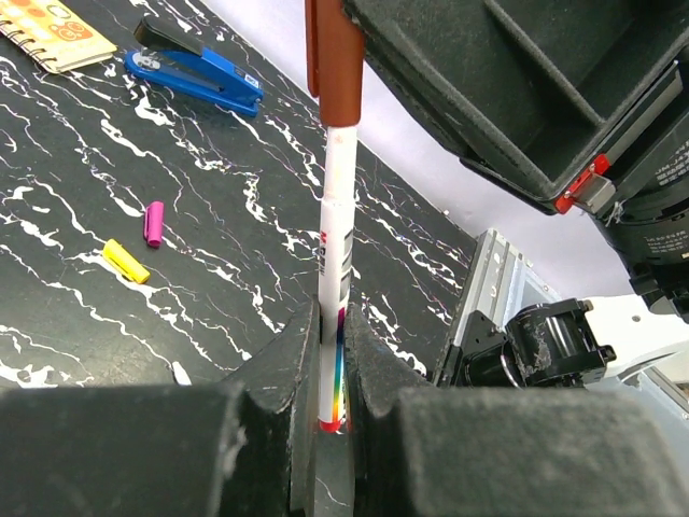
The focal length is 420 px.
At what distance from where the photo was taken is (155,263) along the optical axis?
1.174 ft

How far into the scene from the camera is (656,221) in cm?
17.6

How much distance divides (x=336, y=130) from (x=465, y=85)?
35 millimetres

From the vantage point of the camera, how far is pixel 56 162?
35.7 centimetres

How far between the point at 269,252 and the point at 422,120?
0.30 meters

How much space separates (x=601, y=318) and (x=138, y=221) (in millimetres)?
422

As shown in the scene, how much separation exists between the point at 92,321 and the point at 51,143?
0.562 feet

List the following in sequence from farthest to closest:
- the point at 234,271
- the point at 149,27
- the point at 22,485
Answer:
the point at 149,27, the point at 234,271, the point at 22,485

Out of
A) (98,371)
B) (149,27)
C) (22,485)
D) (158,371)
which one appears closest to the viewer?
(22,485)

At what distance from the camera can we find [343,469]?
0.35 metres

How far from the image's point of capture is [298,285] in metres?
0.43

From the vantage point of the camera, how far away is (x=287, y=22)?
61.9 centimetres

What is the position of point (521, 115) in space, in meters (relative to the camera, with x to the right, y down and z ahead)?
(0.053, -0.042, 0.120)

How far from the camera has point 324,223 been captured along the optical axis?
123mm

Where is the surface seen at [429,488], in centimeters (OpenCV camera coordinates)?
(0.7, 1.6, 3.0)

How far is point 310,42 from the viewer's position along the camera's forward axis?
0.330 feet

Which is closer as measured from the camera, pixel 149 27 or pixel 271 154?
pixel 149 27

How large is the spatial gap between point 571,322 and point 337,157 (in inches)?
14.07

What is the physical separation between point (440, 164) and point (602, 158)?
0.55 metres

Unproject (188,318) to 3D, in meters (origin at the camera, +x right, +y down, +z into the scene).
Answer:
(-0.122, 0.047, 0.348)

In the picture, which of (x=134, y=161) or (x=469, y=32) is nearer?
(x=469, y=32)

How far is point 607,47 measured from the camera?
0.12 metres
